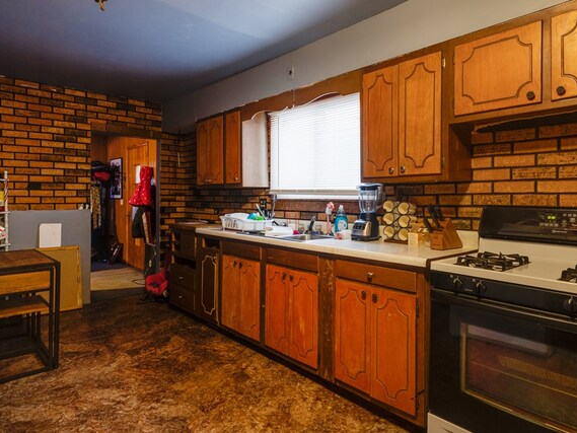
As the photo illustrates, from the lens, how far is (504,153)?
2306mm

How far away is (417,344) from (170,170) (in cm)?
421

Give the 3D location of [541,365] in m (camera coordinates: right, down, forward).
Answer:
(1.01, 0.59, 1.59)

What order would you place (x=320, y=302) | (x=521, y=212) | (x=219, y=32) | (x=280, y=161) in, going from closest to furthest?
(x=521, y=212) → (x=320, y=302) → (x=219, y=32) → (x=280, y=161)

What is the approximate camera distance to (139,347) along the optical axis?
10.8 feet

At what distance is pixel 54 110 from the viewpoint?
458 centimetres

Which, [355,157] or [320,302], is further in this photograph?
[355,157]

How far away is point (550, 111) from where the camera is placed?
1905 mm

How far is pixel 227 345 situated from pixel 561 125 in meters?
2.78

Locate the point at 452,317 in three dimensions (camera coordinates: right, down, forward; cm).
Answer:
(77, 47, 187)

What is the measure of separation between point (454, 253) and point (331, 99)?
1.72m

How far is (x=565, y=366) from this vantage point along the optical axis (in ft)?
5.01

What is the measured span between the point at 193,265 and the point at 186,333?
29.9 inches

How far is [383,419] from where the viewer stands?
2254 mm

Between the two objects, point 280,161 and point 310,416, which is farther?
point 280,161

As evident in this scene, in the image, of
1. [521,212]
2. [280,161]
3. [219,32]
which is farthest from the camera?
[280,161]

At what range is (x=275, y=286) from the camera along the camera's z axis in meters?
2.93

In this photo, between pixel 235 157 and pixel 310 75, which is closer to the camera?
pixel 310 75

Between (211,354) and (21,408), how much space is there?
1245mm

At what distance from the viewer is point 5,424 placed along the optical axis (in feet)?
7.19

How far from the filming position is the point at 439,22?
2437mm

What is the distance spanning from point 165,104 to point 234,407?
13.6 feet

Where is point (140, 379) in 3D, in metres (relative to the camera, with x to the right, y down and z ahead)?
(-1.00, 1.11, 2.73)
